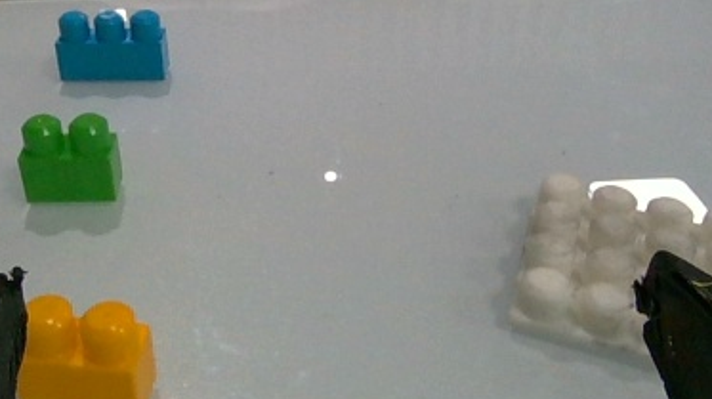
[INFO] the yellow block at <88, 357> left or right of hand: left
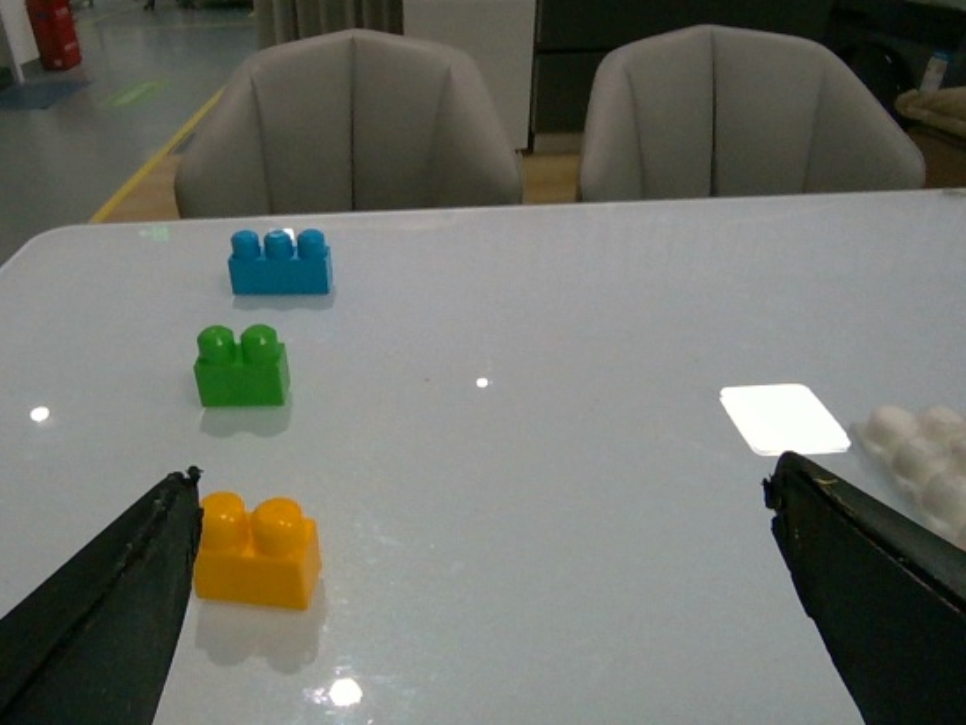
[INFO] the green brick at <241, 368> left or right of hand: left
